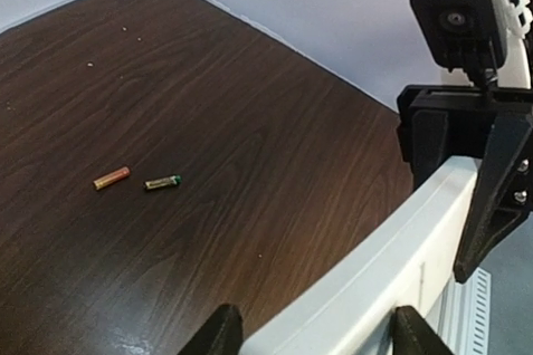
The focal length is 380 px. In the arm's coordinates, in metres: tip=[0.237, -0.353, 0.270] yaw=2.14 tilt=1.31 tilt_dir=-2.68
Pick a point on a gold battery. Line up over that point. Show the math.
Gold battery: pixel (170, 181)
Spot straight below the gripper: (316, 323)
Error right in the picture ≈ -0.072 m
Error up in the picture ≈ 0.228 m
Picture right, in the arm's axes = (cos(yaw), sin(yaw)) = (cos(2.14), sin(2.14)) = (-0.539, 0.842)
Picture up, in the arm's axes = (-sin(yaw), cos(yaw)) = (-0.842, -0.539)
Move = error right × picture right + error up × picture up = -0.072 × (-0.539, 0.842) + 0.228 × (-0.842, -0.539) = (-0.153, -0.184) m
New position = tip + move = (0.237, -0.353) + (-0.153, -0.184) = (0.084, -0.537) m
Length of the move = √((-0.153)² + (-0.184)²) = 0.239 m
Lined up before the move (within 0.02 m)? 0.239 ≥ 0.02, so no
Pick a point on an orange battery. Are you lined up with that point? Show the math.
Orange battery: pixel (113, 178)
Spot straight below the gripper: (316, 323)
Error right in the picture ≈ -0.133 m
Error up in the picture ≈ 0.206 m
Picture right, in the arm's axes = (cos(yaw), sin(yaw)) = (cos(2.14), sin(2.14)) = (-0.539, 0.842)
Picture up, in the arm's axes = (-sin(yaw), cos(yaw)) = (-0.842, -0.539)
Move = error right × picture right + error up × picture up = -0.133 × (-0.539, 0.842) + 0.206 × (-0.842, -0.539) = (-0.102, -0.223) m
New position = tip + move = (0.237, -0.353) + (-0.102, -0.223) = (0.135, -0.576) m
Length of the move = √((-0.102)² + (-0.223)²) = 0.245 m
Lined up (within 0.02 m)? 0.245 ≥ 0.02, so no
